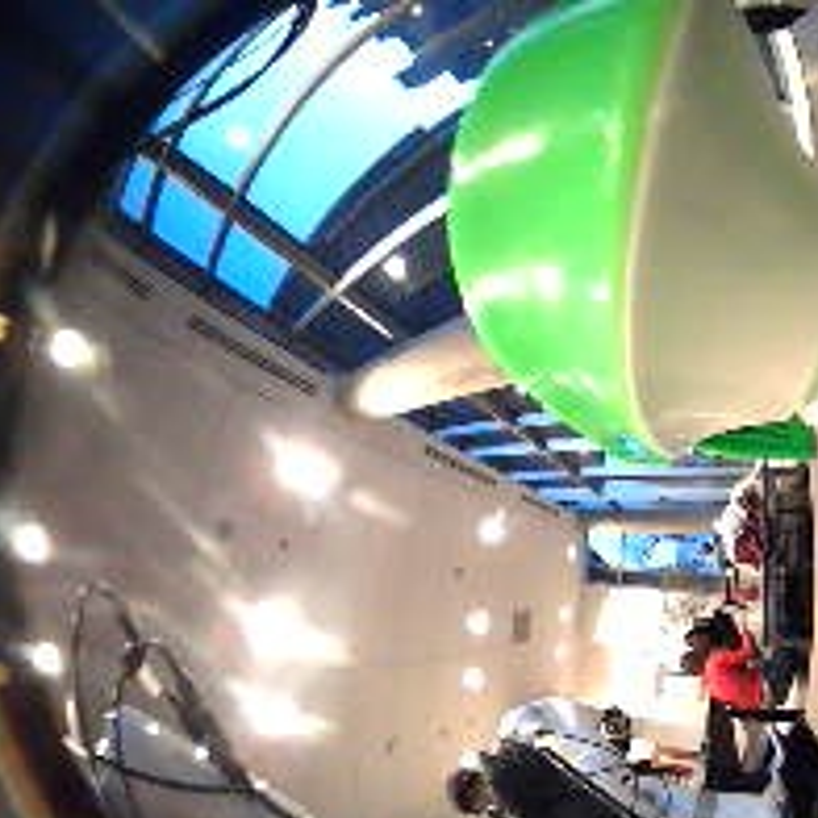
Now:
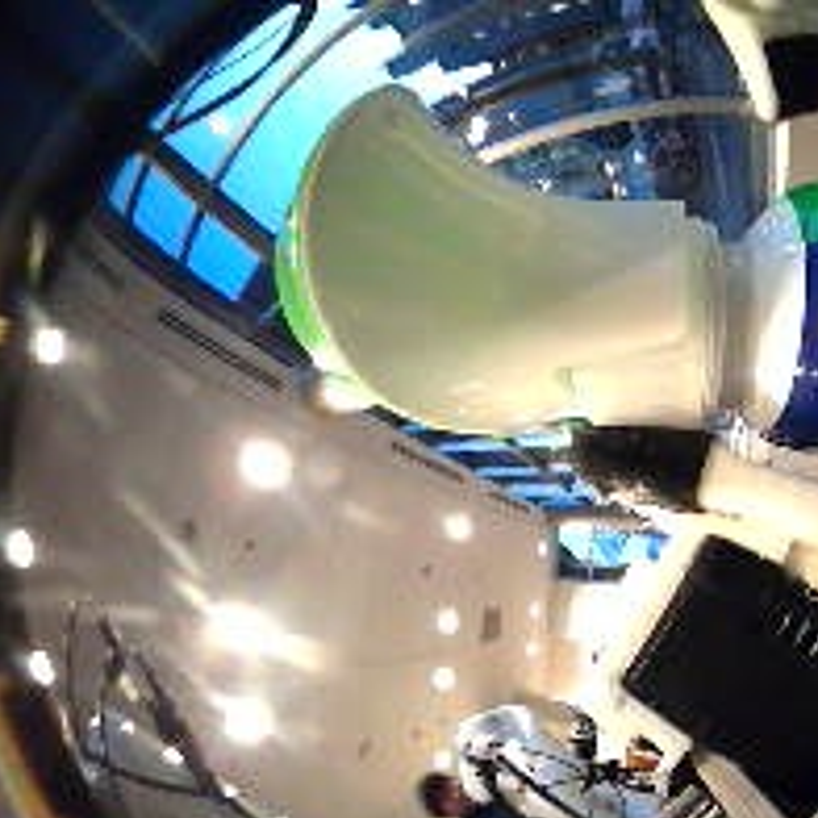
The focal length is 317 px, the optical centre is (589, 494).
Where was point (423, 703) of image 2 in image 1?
[452, 702]
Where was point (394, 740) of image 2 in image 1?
[422, 738]
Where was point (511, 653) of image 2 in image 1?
[540, 654]
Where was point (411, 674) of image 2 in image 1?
[441, 673]
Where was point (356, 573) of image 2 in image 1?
[390, 573]
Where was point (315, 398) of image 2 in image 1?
[349, 403]
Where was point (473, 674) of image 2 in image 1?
[503, 674]
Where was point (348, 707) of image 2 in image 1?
[377, 704]
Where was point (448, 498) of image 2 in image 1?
[482, 501]
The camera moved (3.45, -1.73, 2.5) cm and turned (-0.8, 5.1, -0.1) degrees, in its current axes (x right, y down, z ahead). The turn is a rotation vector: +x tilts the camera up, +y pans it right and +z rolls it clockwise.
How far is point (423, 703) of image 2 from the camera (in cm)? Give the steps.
Match in image 1: (452, 702)
Lens distortion: too large to triangulate
Depth ~ 350.4 cm
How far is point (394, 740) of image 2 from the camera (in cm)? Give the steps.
Match in image 1: (422, 738)
Lens distortion: too large to triangulate
Depth ~ 293.1 cm
